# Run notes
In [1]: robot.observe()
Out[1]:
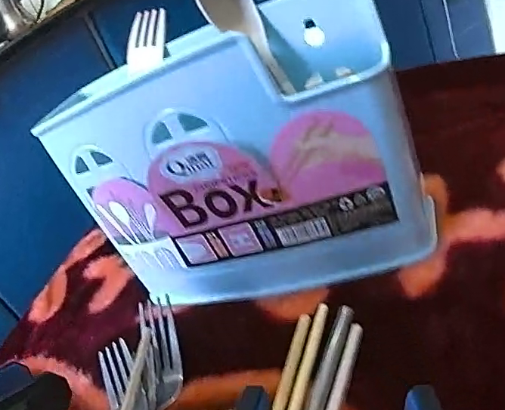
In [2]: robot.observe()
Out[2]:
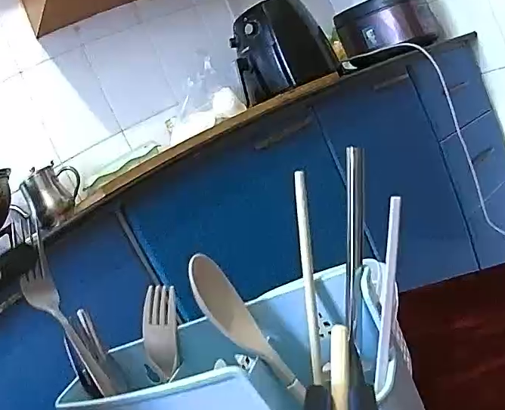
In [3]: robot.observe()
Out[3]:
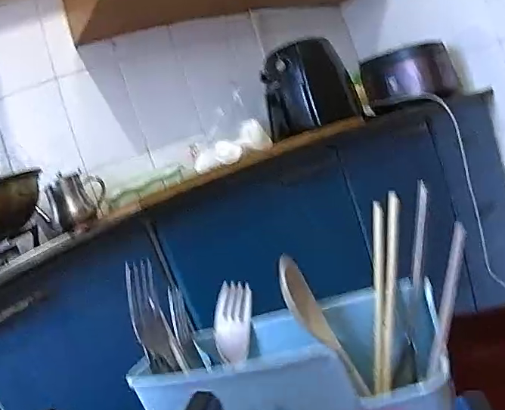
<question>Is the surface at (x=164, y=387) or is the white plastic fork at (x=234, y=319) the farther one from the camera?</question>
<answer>the white plastic fork at (x=234, y=319)</answer>
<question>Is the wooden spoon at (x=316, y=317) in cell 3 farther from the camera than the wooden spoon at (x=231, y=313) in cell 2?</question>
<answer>yes</answer>
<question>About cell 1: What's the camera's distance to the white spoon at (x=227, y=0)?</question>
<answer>~22.5 centimeters</answer>
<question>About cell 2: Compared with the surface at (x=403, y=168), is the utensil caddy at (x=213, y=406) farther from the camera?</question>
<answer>no</answer>
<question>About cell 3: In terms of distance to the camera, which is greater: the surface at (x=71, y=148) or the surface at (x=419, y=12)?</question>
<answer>the surface at (x=419, y=12)</answer>
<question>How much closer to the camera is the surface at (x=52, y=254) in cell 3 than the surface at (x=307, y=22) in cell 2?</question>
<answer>53.9 centimeters</answer>
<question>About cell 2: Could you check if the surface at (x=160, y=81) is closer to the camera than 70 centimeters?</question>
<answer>no</answer>
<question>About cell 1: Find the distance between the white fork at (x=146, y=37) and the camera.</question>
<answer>~26.0 centimeters</answer>
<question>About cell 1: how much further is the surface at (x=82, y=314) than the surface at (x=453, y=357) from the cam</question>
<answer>~16.6 centimeters</answer>
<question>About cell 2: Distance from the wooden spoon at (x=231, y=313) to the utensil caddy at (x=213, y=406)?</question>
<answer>~5.2 centimeters</answer>
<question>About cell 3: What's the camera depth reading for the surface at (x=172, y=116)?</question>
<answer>~140.0 centimeters</answer>
